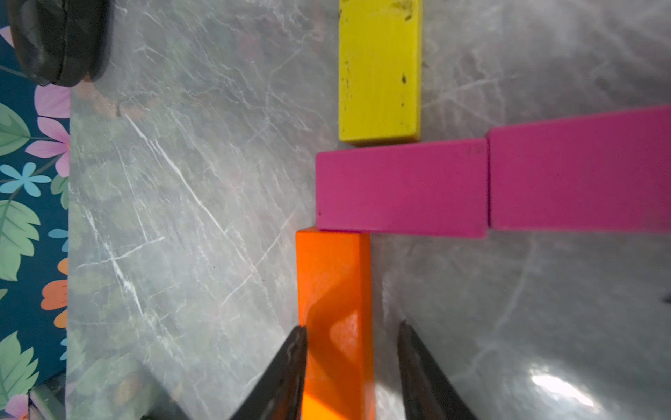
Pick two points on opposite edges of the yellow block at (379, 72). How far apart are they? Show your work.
Actual size ≈ 2.6 cm
Edge pixels: (339, 72), (421, 72)
Size in pixels = 421 - 339 = 82 px
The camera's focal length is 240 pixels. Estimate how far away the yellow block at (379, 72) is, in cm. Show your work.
Distance from the camera = focal length × actual size / size in pixels = 240 × 2.6 / 82 = 7.6 cm
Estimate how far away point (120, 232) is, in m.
0.150
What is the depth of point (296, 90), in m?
0.098
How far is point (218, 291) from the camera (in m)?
0.120
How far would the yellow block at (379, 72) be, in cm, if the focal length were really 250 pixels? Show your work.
Distance from the camera = focal length × actual size / size in pixels = 250 × 2.6 / 82 = 7.9 cm
